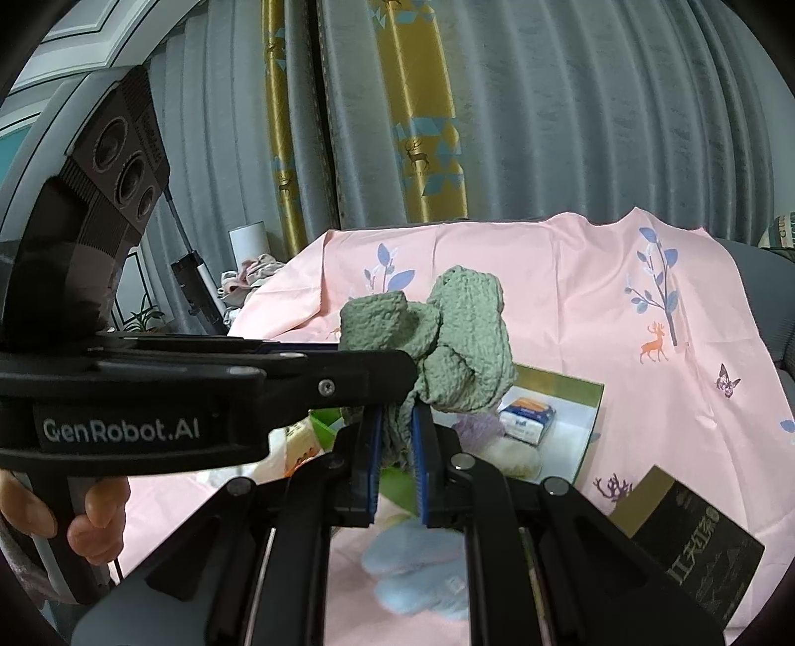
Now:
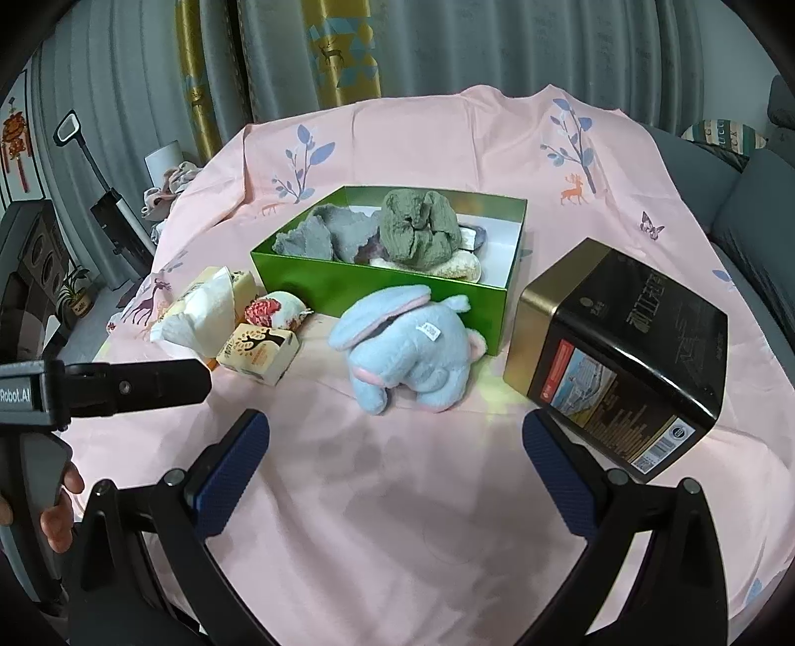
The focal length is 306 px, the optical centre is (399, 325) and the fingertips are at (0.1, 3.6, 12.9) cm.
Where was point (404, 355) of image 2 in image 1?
[425, 601]
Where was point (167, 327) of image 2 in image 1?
[215, 474]
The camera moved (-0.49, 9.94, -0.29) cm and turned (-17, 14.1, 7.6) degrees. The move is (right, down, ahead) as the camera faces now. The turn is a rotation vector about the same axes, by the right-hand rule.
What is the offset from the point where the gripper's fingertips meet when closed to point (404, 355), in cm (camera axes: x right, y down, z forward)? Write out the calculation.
Same point in image 1: (425, 601)
Lens distortion: too large to triangulate
Depth by eye ~ 16.8 cm
Right of the camera = (x - centre x) * depth / focal length = (404 - 399) * 16.8 / 306 = 0.3 cm
Down from the camera = (y - centre y) * depth / focal length = (355 - 325) * 16.8 / 306 = 1.6 cm
From the fingertips = (right, down, depth) - fingertips = (0.3, 1.6, 16.8) - (0.1, 3.6, 12.9) = (0.2, -2.0, 3.9) cm
Is that point where the fingertips would close? no
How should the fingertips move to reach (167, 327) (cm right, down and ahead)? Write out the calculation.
Same point in image 1: (215, 474)
Lens distortion: too large to triangulate
Depth by eye ~ 22.4 cm
Right of the camera ~ -21.5 cm
Down from the camera ~ 0.2 cm
From the fingertips = (right, down, depth) - fingertips = (-21.5, 0.2, 22.4) - (0.1, 3.6, 12.9) = (-21.6, -3.4, 9.5) cm
Is that point where the fingertips would close? no
